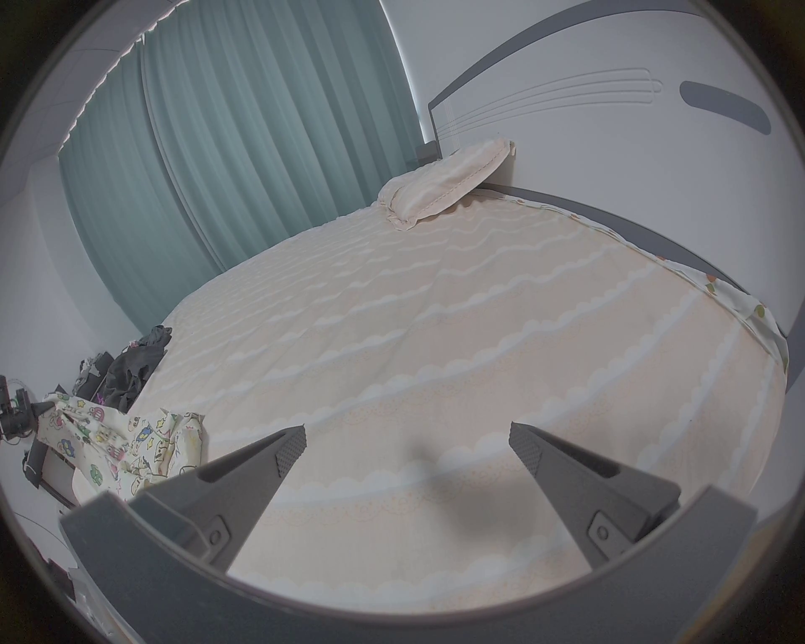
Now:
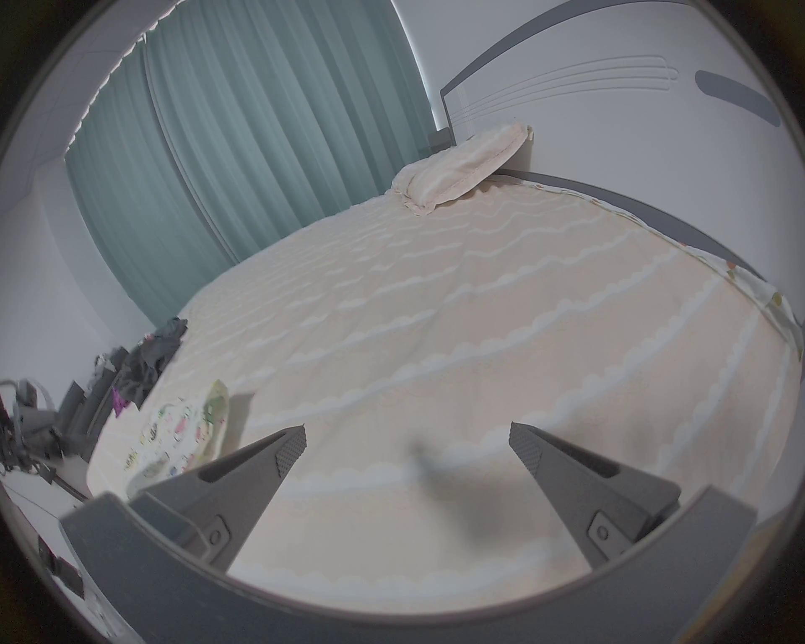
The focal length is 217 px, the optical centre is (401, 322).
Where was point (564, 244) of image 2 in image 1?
[539, 261]
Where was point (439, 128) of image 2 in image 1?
[426, 141]
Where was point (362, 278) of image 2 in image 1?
[340, 294]
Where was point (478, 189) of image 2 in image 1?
[460, 203]
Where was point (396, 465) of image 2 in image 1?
[359, 482]
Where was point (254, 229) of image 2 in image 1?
[242, 238]
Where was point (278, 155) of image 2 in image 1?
[267, 164]
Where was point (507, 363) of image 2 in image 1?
[469, 385]
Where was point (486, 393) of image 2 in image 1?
[447, 415]
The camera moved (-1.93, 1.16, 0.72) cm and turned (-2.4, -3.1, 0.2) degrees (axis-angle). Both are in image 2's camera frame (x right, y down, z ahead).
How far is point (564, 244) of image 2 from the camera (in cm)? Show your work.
In image 1: (539, 261)
Lens distortion: too large to triangulate
Estimated depth ≈ 25.4 cm
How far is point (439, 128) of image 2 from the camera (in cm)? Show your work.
In image 1: (426, 141)
Lens distortion: too large to triangulate
Estimated depth ≈ 109.5 cm
